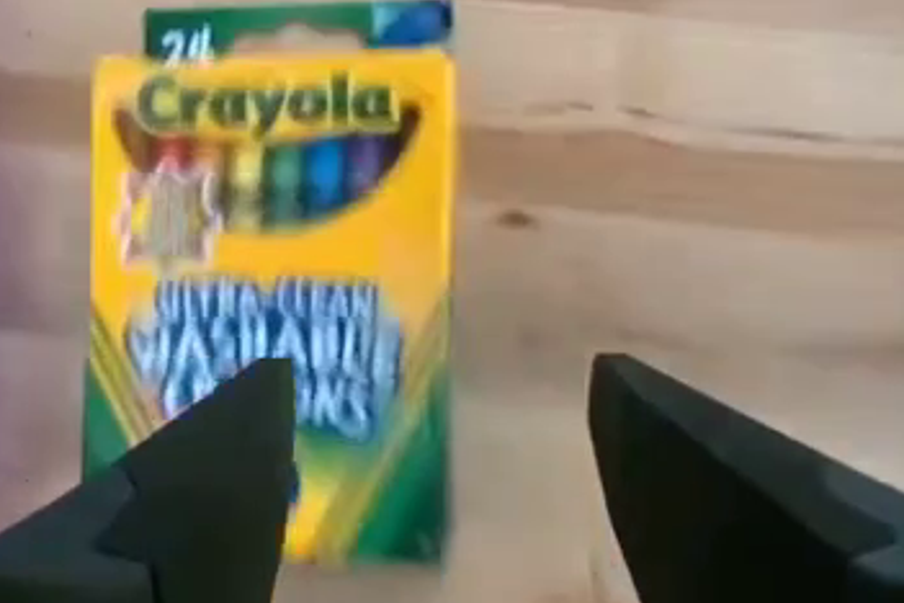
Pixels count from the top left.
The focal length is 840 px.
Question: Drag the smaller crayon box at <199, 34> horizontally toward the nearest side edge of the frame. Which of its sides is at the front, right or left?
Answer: left

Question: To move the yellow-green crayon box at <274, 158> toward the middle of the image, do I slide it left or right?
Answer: right

